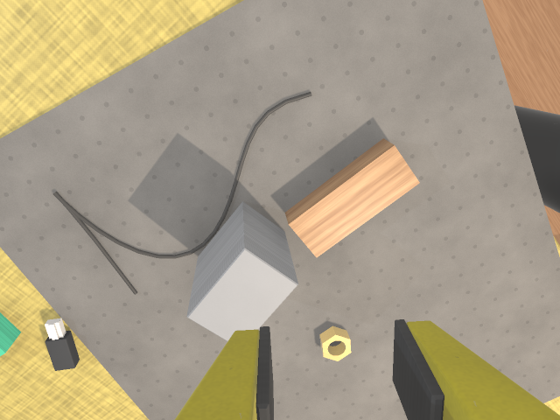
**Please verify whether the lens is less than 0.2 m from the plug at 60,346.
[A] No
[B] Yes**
[A]

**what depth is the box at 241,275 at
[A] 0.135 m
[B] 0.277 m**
[B]

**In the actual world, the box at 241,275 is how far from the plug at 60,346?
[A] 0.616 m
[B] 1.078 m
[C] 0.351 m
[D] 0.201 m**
[D]

